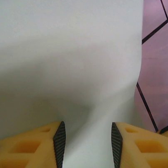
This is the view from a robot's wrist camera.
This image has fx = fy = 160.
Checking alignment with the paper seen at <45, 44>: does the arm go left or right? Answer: Going by the photo, left.
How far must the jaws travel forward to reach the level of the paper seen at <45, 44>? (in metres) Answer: It's 0.027 metres.
